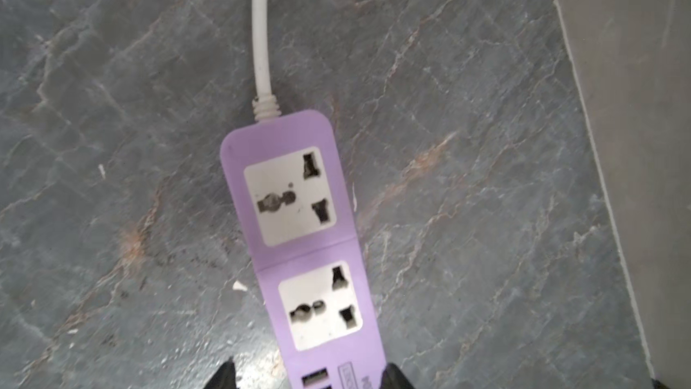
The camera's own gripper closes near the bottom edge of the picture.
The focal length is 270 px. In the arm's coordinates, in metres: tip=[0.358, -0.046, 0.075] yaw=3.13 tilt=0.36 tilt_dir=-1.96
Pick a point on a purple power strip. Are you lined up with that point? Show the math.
Purple power strip: at (299, 249)
Going straight down, the gripper lands at: (297, 323)
Gap right in the image ≈ 0.001 m
Gap up in the image ≈ 0.033 m
Image right, in the arm's axes = (cos(yaw), sin(yaw)) = (cos(3.13), sin(3.13)) = (-1.000, 0.012)
Image up, in the arm's axes = (-sin(yaw), cos(yaw)) = (-0.012, -1.000)
Move = gap right × image right + gap up × image up = 0.001 × (-1.000, 0.012) + 0.033 × (-0.012, -1.000) = (-0.001, -0.033) m
Target = tip + move = (0.358, -0.046) + (-0.001, -0.033) = (0.357, -0.079) m
Length of the move = √((-0.001)² + (-0.033)²) = 0.033 m
Lined up (within 0.02 m)? 0.033 ≥ 0.02, so no
